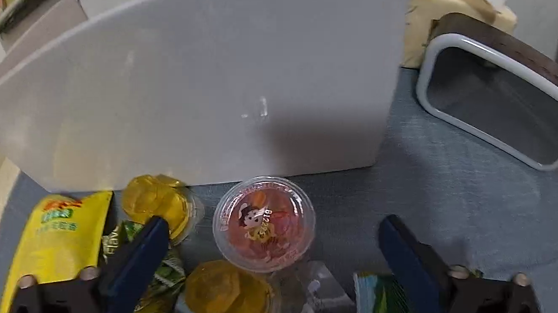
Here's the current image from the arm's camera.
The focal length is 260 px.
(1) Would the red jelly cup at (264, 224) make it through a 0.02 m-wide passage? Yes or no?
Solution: no
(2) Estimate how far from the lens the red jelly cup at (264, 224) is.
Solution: It's about 4 in away.
